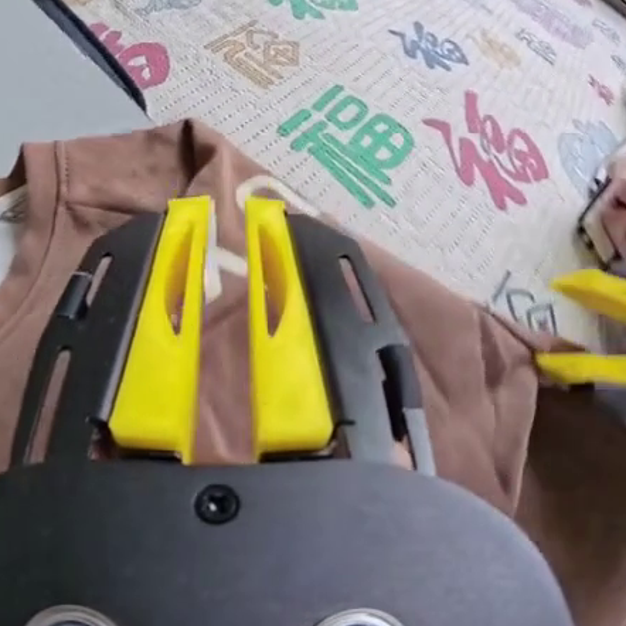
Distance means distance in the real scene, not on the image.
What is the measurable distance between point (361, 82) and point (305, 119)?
75 millimetres

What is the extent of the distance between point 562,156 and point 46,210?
0.453 metres

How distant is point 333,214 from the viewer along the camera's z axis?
0.266 metres

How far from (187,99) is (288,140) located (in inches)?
3.47

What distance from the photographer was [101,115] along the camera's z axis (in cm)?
23.4

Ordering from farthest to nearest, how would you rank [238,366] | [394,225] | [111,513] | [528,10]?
[528,10], [394,225], [238,366], [111,513]

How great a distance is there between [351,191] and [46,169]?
20.8cm

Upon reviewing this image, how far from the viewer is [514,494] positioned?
0.732 feet

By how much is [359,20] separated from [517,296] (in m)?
0.308

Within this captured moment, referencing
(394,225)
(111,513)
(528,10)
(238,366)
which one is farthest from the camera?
(528,10)

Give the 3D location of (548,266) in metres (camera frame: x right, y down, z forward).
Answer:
(0.193, -0.025, 0.300)

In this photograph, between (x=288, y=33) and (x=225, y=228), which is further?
(x=288, y=33)

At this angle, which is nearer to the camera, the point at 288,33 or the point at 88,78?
the point at 88,78

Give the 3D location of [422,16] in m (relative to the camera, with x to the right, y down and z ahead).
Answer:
(0.147, -0.326, 0.368)

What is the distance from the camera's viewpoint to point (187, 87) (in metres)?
0.269

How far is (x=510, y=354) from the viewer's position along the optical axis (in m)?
0.244

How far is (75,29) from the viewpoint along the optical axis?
0.256 meters

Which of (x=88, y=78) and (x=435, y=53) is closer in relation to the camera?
(x=88, y=78)

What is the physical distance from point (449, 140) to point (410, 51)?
11.7cm

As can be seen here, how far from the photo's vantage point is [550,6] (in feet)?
1.580

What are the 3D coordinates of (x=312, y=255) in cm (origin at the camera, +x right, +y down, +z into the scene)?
(0.0, -1.4, 9.9)

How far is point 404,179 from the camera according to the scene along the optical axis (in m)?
0.289

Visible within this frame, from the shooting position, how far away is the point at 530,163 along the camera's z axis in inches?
12.96
